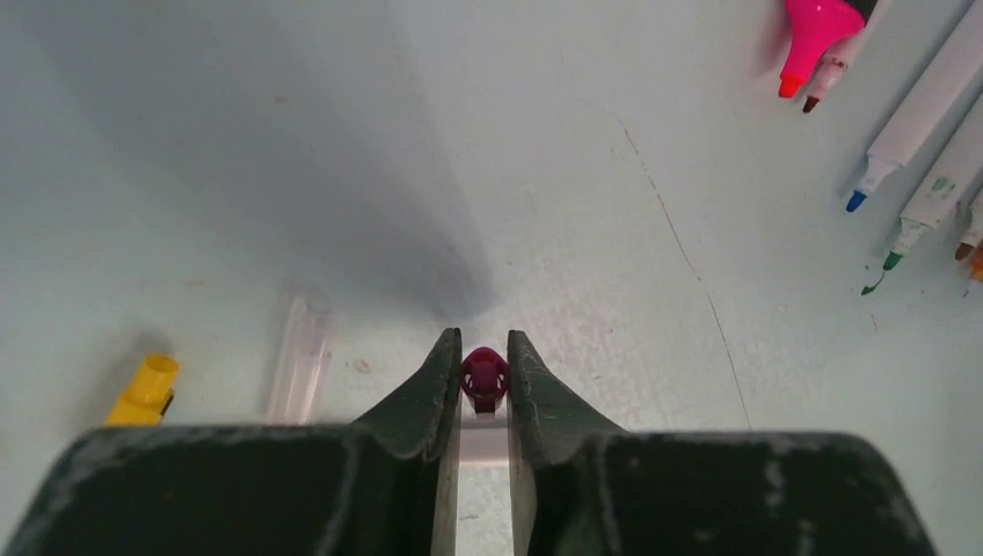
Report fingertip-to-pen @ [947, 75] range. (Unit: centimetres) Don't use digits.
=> Eighteen centimetres
